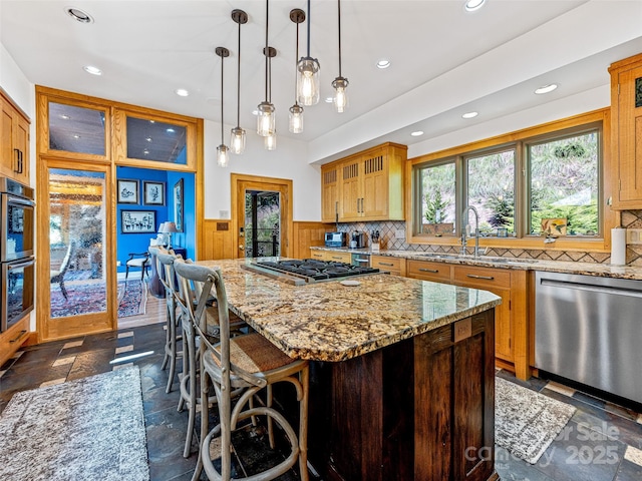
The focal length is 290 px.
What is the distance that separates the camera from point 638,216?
2.30 m

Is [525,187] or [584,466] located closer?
[584,466]

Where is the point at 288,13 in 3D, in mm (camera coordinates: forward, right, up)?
(2074, -235, 1636)

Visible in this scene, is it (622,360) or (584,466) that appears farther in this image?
(622,360)

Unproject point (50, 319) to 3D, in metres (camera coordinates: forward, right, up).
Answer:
(3.23, -3.03, -0.88)

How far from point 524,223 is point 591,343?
53.2 inches

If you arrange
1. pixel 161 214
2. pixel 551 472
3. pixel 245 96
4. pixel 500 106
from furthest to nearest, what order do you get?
pixel 161 214 → pixel 245 96 → pixel 500 106 → pixel 551 472

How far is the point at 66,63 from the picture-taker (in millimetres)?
2707

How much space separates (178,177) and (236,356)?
18.1 ft

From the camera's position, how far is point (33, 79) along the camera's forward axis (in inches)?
118

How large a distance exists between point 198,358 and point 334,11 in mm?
2613

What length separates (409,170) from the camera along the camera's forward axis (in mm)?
4113

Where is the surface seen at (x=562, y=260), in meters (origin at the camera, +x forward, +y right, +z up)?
(2.70, 2.26, -0.18)

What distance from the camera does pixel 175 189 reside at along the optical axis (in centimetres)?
614

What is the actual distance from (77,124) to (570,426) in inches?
210

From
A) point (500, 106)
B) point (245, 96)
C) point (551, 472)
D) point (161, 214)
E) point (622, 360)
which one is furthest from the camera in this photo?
point (161, 214)

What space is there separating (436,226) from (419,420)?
3208 millimetres

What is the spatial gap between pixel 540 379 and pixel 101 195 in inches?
194

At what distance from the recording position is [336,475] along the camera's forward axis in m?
1.24

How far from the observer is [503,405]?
2008 millimetres

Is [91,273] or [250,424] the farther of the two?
[91,273]

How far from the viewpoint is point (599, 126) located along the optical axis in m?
2.54

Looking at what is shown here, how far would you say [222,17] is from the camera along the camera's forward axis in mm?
2121
